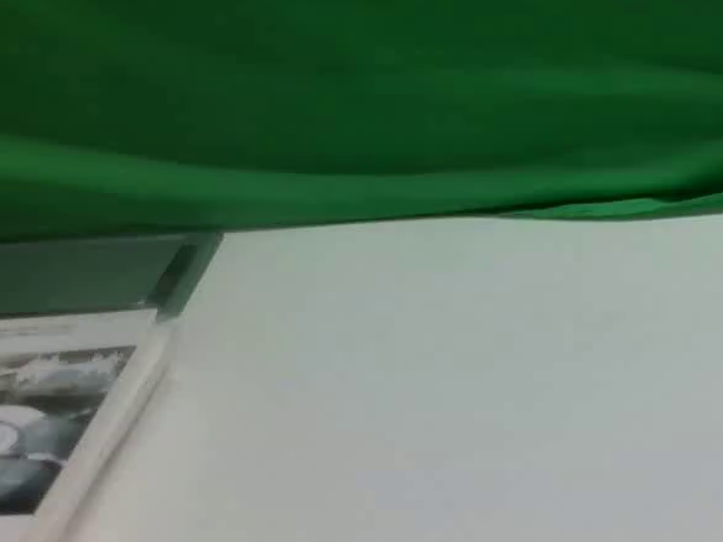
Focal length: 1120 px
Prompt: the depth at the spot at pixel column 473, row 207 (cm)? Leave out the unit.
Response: 63.4

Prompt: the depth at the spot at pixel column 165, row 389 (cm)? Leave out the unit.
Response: 51.3

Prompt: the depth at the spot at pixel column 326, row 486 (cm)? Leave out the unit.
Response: 42.9

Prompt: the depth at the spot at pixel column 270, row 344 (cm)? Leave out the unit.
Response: 53.6

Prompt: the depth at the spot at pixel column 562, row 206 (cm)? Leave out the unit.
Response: 61.9

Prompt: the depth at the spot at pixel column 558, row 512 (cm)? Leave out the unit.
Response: 39.2

